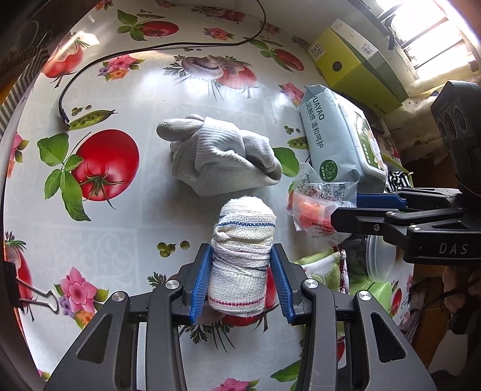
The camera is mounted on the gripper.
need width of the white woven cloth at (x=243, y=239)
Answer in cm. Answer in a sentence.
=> The width of the white woven cloth at (x=243, y=239) is 3.5 centimeters.
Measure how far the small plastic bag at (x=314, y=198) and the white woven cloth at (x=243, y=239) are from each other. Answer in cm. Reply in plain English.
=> Straight-line distance, the small plastic bag at (x=314, y=198) to the white woven cloth at (x=243, y=239): 8.6 centimeters.
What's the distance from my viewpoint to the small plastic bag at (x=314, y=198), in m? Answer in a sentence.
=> The camera is separated from the small plastic bag at (x=314, y=198) by 0.158 meters.
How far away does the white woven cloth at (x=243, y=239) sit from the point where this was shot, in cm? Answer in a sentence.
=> The estimated depth of the white woven cloth at (x=243, y=239) from the camera is 10.8 centimeters.
